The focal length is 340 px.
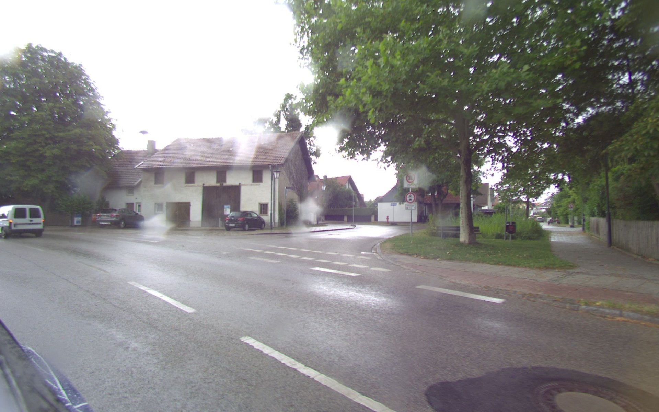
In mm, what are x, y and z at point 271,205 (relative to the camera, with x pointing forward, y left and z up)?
(28985, 4474, -42)

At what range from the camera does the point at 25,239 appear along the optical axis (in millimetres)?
18059

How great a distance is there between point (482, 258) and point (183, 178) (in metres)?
27.5

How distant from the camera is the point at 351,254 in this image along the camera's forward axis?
11032 mm

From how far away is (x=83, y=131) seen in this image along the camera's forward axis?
2788cm

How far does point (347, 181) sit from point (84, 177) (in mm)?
47250

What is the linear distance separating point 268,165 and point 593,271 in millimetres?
23607

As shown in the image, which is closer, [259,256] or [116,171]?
[259,256]

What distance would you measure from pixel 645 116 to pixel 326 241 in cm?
1199

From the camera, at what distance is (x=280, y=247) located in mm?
13647

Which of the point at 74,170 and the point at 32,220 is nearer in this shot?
the point at 32,220

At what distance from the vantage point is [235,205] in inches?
1163

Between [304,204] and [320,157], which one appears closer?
[304,204]

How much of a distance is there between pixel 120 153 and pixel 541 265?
1384 inches

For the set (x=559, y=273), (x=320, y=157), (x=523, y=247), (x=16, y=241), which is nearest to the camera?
(x=559, y=273)

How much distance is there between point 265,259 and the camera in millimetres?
10266

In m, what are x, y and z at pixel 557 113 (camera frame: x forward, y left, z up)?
(8.10, -5.51, 2.09)

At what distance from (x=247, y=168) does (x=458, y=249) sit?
70.4 ft

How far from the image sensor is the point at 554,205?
65499 millimetres

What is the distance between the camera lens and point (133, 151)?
41.9m

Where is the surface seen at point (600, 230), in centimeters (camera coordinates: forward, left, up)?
(1674, -1351, -122)

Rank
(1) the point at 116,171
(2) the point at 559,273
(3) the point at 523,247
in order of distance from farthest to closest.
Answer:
1. (1) the point at 116,171
2. (3) the point at 523,247
3. (2) the point at 559,273

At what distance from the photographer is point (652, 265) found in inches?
326
